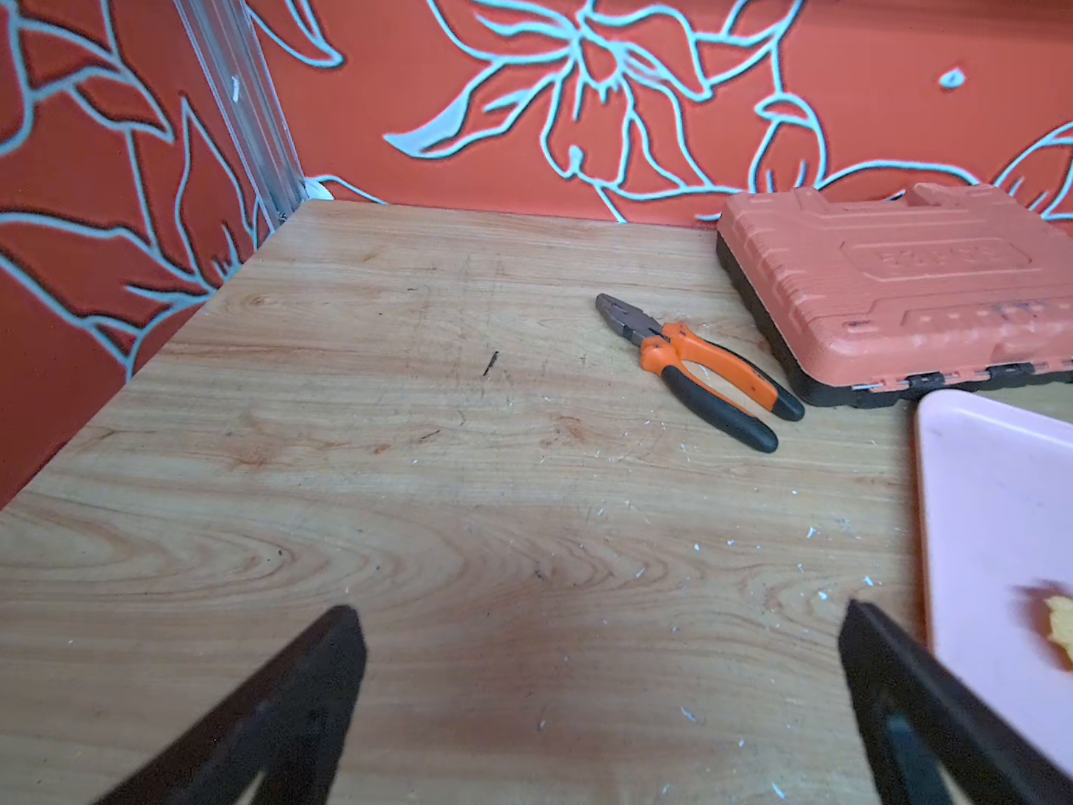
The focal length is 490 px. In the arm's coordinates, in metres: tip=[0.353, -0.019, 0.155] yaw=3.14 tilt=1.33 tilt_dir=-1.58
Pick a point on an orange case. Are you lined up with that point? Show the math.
Orange case: pixel (923, 292)
Where the gripper would land if lowered straight down: (580, 796)
Offset right in the image ~ 0.221 m
Offset up in the image ~ 0.232 m
Image right, in the arm's axes = (cos(yaw), sin(yaw)) = (cos(3.14), sin(3.14)) = (-1.000, 0.002)
Image up, in the arm's axes = (-sin(yaw), cos(yaw)) = (-0.002, -1.000)
Move = offset right * image right + offset up * image up = 0.221 * (-1.000, 0.002) + 0.232 * (-0.002, -1.000) = (-0.221, -0.232) m
New position = tip + move = (0.353, -0.019) + (-0.221, -0.232) = (0.132, -0.251) m
Length of the move = sqrt((-0.221)**2 + (-0.232)**2) = 0.320 m
Lined up (within 0.02 m)? 0.320 >= 0.02, so no
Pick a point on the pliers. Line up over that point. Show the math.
Pliers: pixel (669, 344)
Where the gripper would land if lowered straight down: (580, 796)
Offset right in the image ~ 0.056 m
Offset up in the image ~ 0.223 m
Image right, in the arm's axes = (cos(yaw), sin(yaw)) = (cos(3.14), sin(3.14)) = (-1.000, 0.002)
Image up, in the arm's axes = (-sin(yaw), cos(yaw)) = (-0.002, -1.000)
Move = offset right * image right + offset up * image up = 0.056 * (-1.000, 0.002) + 0.223 * (-0.002, -1.000) = (-0.056, -0.223) m
New position = tip + move = (0.353, -0.019) + (-0.056, -0.223) = (0.297, -0.242) m
Length of the move = sqrt((-0.056)**2 + (-0.223)**2) = 0.230 m
Lined up before the move (within 0.02 m)? 0.230 >= 0.02, so no
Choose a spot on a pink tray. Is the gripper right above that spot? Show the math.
Pink tray: pixel (1036, 491)
Where the gripper would land if lowered straight down: (580, 796)
Offset right in the image ~ 0.264 m
Offset up in the image ~ 0.128 m
Image right, in the arm's axes = (cos(yaw), sin(yaw)) = (cos(3.14), sin(3.14)) = (-1.000, 0.002)
Image up, in the arm's axes = (-sin(yaw), cos(yaw)) = (-0.002, -1.000)
Move = offset right * image right + offset up * image up = 0.264 * (-1.000, 0.002) + 0.128 * (-0.002, -1.000) = (-0.264, -0.127) m
New position = tip + move = (0.353, -0.019) + (-0.264, -0.127) = (0.089, -0.146) m
Length of the move = sqrt((-0.264)**2 + (-0.127)**2) = 0.293 m
Lined up (within 0.02 m)? 0.293 >= 0.02, so no
